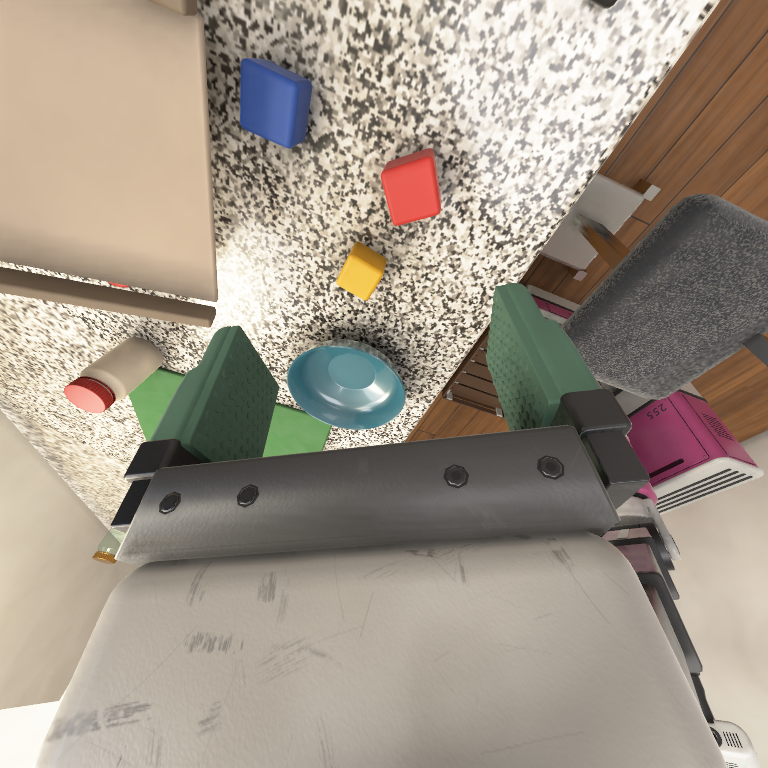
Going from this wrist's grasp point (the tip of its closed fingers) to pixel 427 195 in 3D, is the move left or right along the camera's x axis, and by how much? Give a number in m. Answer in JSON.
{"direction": "right", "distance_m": 0.046}

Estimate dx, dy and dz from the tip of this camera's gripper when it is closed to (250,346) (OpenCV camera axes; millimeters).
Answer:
(-48, 2, -5)

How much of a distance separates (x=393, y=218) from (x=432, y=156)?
0.200ft

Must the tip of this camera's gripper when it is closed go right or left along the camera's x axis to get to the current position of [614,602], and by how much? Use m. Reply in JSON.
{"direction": "right", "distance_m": 0.038}

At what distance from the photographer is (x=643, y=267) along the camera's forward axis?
594mm

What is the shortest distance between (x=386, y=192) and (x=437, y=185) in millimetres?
48

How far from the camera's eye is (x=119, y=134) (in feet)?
0.770

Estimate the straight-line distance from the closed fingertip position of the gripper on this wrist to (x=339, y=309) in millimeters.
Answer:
346

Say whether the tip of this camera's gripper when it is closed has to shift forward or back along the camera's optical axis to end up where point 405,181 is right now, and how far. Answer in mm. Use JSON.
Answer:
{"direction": "forward", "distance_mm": 162}

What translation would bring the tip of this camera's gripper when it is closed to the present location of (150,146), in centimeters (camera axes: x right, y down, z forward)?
(-17.4, -16.5, 11.2)

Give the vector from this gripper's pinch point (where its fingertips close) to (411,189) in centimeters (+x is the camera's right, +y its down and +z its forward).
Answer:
(3.1, -16.6, 16.6)

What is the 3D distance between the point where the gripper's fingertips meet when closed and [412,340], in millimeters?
358

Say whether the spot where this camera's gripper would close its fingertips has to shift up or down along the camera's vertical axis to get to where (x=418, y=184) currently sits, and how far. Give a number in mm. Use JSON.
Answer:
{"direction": "up", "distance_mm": 168}

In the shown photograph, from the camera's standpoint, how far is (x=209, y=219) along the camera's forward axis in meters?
0.285

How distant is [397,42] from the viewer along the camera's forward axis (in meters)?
0.266

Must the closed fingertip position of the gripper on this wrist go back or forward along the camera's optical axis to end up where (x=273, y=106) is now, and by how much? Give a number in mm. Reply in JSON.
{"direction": "forward", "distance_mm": 137}

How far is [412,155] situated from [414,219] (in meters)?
0.058

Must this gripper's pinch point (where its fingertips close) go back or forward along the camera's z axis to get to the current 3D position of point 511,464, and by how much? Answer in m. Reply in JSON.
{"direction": "back", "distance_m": 0.069}

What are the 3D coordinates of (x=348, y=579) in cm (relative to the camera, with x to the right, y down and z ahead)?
(-0.6, 3.3, 5.3)

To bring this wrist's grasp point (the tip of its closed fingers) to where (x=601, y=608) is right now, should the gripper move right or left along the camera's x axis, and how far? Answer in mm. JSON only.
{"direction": "right", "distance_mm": 36}
